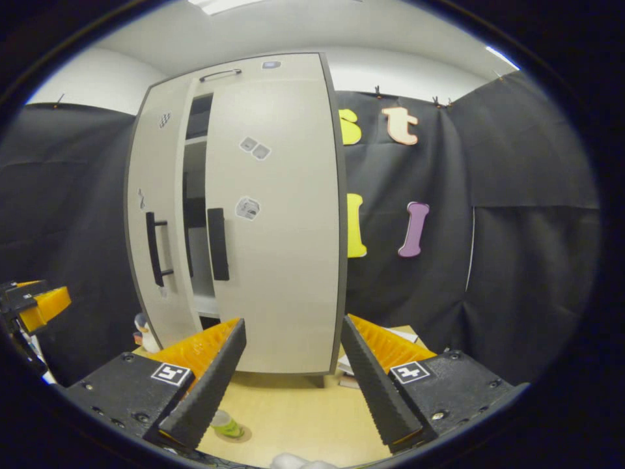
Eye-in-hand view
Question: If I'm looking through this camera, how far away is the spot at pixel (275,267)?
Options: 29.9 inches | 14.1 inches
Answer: 14.1 inches

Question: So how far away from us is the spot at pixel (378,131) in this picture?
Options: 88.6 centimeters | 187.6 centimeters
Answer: 88.6 centimeters

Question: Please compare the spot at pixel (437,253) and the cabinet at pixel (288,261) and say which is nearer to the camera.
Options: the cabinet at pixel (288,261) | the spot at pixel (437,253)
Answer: the cabinet at pixel (288,261)

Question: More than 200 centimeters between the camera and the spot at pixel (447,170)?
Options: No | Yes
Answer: No

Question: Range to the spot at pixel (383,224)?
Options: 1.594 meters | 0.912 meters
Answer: 0.912 meters

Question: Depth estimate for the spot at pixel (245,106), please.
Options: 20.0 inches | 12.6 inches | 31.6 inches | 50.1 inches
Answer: 12.6 inches

